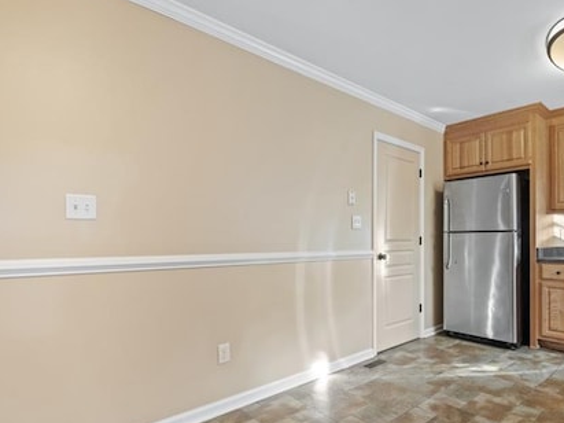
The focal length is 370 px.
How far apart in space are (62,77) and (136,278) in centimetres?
102

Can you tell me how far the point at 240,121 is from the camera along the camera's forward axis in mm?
2475

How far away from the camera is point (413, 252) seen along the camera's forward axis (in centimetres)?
364

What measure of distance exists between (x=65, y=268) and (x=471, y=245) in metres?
3.38

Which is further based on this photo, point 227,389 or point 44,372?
point 227,389

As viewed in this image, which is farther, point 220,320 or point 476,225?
point 476,225

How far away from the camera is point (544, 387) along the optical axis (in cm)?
231

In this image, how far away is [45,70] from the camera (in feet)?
6.19

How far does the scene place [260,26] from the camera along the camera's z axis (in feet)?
7.86

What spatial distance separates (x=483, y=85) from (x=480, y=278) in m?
1.80

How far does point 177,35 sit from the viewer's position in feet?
7.46

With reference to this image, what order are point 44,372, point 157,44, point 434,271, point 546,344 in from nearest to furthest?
point 44,372 < point 157,44 < point 546,344 < point 434,271

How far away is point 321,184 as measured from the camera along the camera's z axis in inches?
113

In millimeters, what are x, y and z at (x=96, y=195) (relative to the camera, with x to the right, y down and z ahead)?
(-902, -68, 1963)

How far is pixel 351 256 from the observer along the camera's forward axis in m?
3.03

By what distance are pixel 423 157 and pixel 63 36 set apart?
3126 millimetres

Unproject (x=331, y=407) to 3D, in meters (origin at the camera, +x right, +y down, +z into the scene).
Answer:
(0.32, 1.25, 2.23)

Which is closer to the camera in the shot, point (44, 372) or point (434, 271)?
point (44, 372)

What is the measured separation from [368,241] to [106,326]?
210 cm

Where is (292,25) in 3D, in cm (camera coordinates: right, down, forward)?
(9, -113, 235)

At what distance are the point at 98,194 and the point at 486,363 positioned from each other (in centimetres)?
310

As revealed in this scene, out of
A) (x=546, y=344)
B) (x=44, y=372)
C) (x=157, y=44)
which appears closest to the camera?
(x=44, y=372)

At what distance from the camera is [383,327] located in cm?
329
